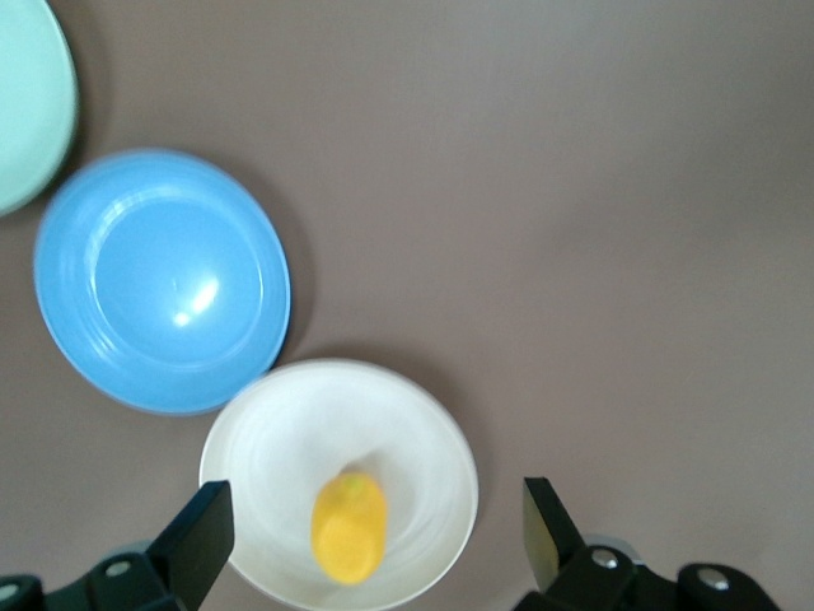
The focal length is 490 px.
The physical width of the lemon comes out to 5.4 cm.
